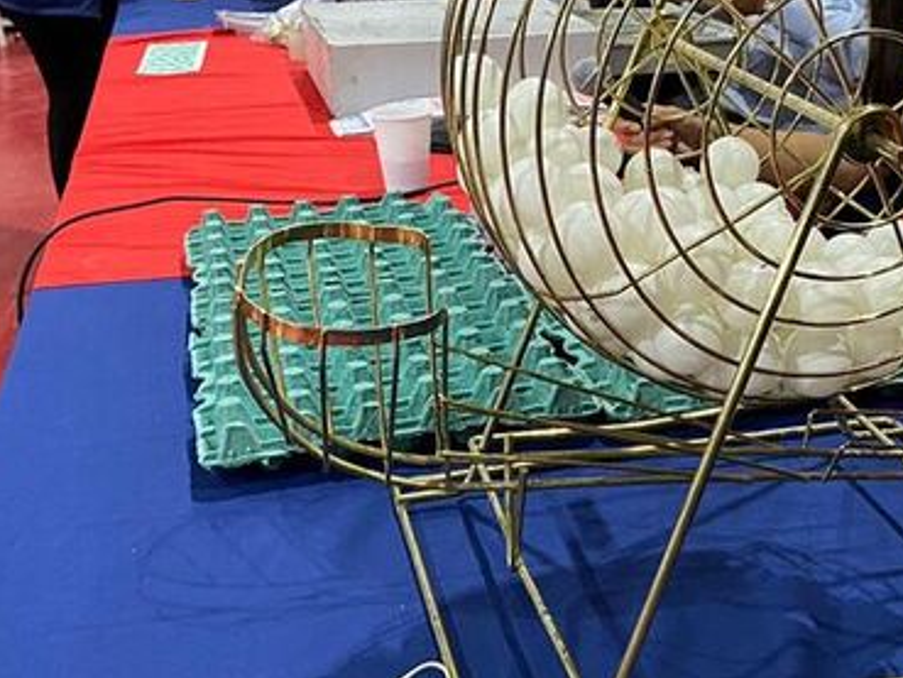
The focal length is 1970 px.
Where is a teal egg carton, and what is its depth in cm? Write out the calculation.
Pixel: (368, 368)
Edge pixels: (192, 314), (701, 402)
Size in the image = sqrt((701 - 192)^2 + (402 - 314)^2) = 517 px
Real size ≈ 40.3 cm
Depth = focal length * real size / size in the image = 1970 * 40.3 / 517 = 153.6 cm
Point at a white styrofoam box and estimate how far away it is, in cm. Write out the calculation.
Pixel: (414, 47)
Edge pixels: (304, 59), (593, 28)
Size in the image = sqrt((593 - 304)^2 + (59 - 28)^2) = 291 px
Real size ≈ 33.0 cm
Depth = focal length * real size / size in the image = 1970 * 33.0 / 291 = 223.4 cm
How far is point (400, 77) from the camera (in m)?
2.237
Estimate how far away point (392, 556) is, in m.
1.338
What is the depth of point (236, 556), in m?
1.338
